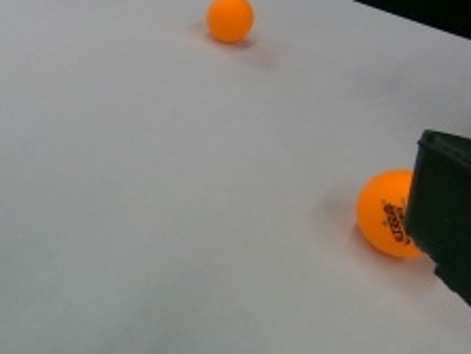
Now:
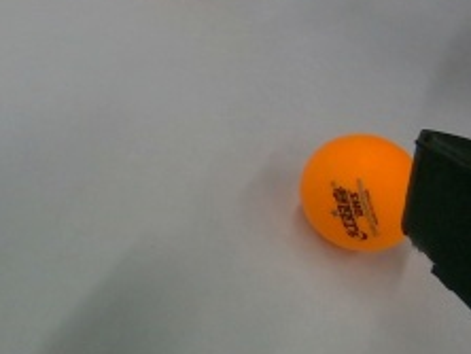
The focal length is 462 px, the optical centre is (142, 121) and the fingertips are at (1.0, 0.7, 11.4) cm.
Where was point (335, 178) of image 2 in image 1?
[385, 197]
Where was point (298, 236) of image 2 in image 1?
[353, 246]
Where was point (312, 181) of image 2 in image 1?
[367, 200]
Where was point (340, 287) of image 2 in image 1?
[390, 284]
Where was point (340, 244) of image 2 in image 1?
[389, 252]
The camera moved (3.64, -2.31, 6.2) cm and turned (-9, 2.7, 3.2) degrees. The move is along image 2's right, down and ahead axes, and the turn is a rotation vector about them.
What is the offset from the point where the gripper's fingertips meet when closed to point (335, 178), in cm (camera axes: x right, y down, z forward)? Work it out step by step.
Same point in image 1: (385, 197)
Lens distortion: small
Corrected for the turn = (385, 197) rotated by (9, -2.7, -3.2) degrees = (357, 110)
Disparity in y = 110 - 178 = -68 px
Pixels from centre = 110 - 121 = -11 px
Depth = (focal length * move down - pixels from centre * move ahead) / disparity = (462 * (-2.31) - (-11) * 6.2) / (-68) = (-1067.22 - (-68.2)) / (-68) = -999.02 / (-68) = 14.7 cm
Right of the camera = (x - centre x) * depth / focal length = (335 - 142) * 14.7 / 462 = 6.1 cm
Down from the camera = (y - centre y) * depth / focal length = (178 - 121) * 14.7 / 462 = 1.8 cm
From the fingertips = (right, down, depth) - fingertips = (6.1, 1.8, 14.7) - (1.0, 0.7, 11.4) = (5.1, 1.1, 3.3) cm
Would closing now pinch that exact spot? no
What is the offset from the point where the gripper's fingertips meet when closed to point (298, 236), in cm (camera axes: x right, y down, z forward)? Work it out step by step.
Same point in image 1: (353, 246)
Lens distortion: small
Corrected for the turn = (353, 246) rotated by (9, -2.7, -3.2) degrees = (326, 158)
Disparity in y = 158 - 236 = -78 px
Pixels from centre = 158 - 121 = 37 px
Depth = (focal length * move down - pixels from centre * move ahead) / disparity = (462 * (-2.31) - 37 * 6.2) / (-78) = (-1067.22 - 229.4) / (-78) = -1296.62 / (-78) = 16.6 cm
Right of the camera = (x - centre x) * depth / focal length = (298 - 142) * 16.6 / 462 = 5.6 cm
Down from the camera = (y - centre y) * depth / focal length = (236 - 121) * 16.6 / 462 = 4.1 cm
From the fingertips = (right, down, depth) - fingertips = (5.6, 4.1, 16.6) - (1.0, 0.7, 11.4) = (4.6, 3.4, 5.2) cm
Would closing now pinch that exact spot? no
